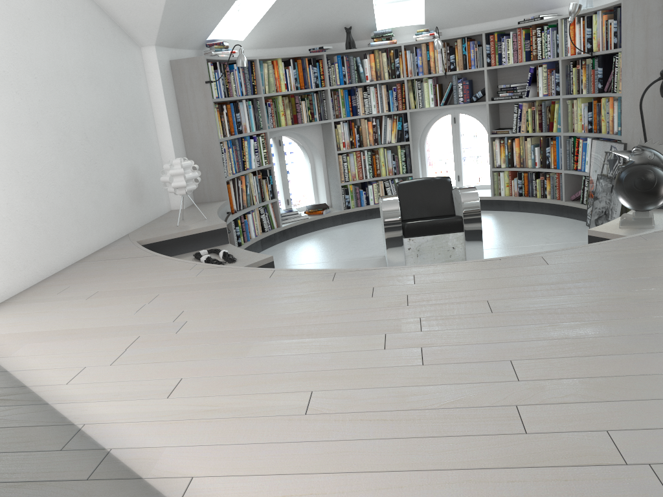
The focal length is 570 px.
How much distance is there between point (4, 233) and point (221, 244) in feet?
5.41

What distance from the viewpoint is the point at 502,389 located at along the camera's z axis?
1646mm

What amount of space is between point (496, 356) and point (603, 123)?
4.39 metres

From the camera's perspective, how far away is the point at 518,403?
61.7 inches

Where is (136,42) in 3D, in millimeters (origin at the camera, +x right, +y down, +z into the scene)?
(-1692, -1638, 4975)

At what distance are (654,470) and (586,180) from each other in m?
5.00

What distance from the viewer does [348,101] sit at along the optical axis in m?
6.91

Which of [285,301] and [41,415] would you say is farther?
[285,301]

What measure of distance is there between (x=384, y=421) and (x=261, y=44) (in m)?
5.67

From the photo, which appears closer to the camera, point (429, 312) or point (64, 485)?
point (64, 485)

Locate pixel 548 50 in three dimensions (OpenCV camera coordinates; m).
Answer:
(2.22, -1.85, 5.89)

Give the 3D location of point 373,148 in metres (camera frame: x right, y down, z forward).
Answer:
(0.54, -1.06, 7.32)

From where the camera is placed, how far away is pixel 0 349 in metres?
2.43

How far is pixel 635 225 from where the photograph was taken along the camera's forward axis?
3.63 m

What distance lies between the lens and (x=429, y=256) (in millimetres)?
4901

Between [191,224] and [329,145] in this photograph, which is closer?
[191,224]

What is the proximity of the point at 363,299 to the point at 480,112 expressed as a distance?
5091 mm

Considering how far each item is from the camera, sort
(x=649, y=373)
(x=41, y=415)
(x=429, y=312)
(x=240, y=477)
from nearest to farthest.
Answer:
(x=240, y=477) < (x=649, y=373) < (x=41, y=415) < (x=429, y=312)

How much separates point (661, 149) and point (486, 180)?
92.9 feet

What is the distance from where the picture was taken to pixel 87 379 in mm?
2036

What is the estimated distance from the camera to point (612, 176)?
5.20m

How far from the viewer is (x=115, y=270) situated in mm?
3481

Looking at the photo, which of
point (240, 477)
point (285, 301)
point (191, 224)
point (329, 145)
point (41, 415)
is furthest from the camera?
point (329, 145)
